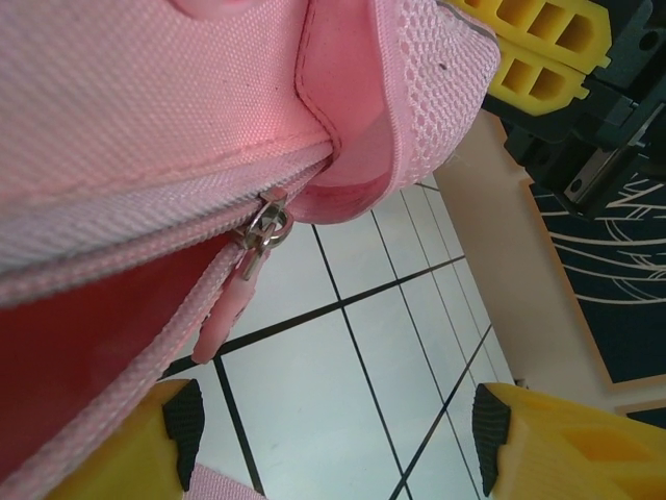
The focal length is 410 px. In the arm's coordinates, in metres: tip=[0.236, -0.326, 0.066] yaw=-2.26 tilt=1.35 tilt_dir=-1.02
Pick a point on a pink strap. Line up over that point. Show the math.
Pink strap: at (209, 483)
Going straight down, the gripper lands at: (171, 443)
Gap right in the picture ≈ 0.016 m
Gap up in the picture ≈ -0.008 m
Picture right, in the arm's axes = (cos(yaw), sin(yaw)) = (cos(-2.26), sin(-2.26)) = (-0.636, -0.772)
Picture up, in the arm's axes = (-sin(yaw), cos(yaw)) = (0.772, -0.636)
Move = gap right · picture right + gap up · picture up = 0.016 · (-0.636, -0.772) + (-0.008) · (0.772, -0.636) = (-0.016, -0.007) m
Goal = tip + move = (0.236, -0.326) + (-0.016, -0.007) = (0.220, -0.333) m
Length of the move = √((-0.016)² + (-0.007)²) = 0.017 m
Lined up already (within 0.02 m)? 0.017 < 0.02, so yes
